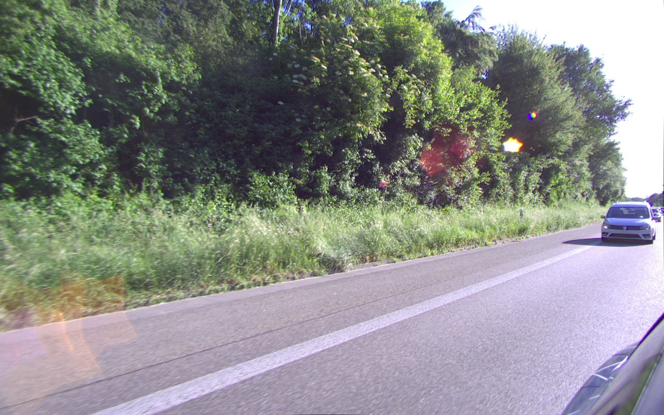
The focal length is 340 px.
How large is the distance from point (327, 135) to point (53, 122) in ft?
26.7

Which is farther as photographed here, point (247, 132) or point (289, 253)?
point (247, 132)

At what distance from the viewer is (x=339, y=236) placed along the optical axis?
9.35 m

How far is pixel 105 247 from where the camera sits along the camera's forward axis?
18.7 ft

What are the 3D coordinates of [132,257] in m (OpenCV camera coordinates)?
(-3.22, 0.86, 5.66)

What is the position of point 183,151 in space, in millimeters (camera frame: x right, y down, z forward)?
(-4140, -1428, 9836)

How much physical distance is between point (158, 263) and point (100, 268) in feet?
2.81

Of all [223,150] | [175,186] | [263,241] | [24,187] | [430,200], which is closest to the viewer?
[263,241]

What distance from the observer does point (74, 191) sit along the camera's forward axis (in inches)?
315

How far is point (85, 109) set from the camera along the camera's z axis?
29.0 feet

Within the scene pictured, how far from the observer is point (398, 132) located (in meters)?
16.2

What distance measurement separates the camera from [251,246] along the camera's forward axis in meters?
6.82

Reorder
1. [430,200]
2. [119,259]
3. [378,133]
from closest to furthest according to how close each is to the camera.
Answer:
[119,259] < [378,133] < [430,200]

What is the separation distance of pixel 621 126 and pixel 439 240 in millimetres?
48564

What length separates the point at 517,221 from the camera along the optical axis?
17613mm

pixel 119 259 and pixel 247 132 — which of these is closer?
pixel 119 259

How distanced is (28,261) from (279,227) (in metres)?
4.85

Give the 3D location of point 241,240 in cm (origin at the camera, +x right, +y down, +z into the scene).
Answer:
(-175, 73, 699)

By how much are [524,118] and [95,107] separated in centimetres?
3308

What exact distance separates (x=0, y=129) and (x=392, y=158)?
13.4m

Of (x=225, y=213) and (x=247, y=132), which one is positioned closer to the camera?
(x=225, y=213)

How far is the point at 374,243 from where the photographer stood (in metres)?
9.21

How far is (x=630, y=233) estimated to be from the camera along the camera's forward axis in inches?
584
